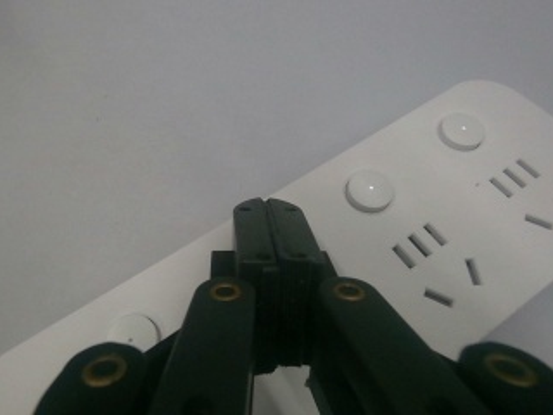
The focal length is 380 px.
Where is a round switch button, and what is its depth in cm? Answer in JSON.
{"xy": [370, 192], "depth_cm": 11.7}
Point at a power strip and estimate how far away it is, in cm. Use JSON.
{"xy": [446, 208], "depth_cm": 11.5}
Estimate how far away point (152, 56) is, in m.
0.195
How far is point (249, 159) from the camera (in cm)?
16.3
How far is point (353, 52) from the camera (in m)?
0.192
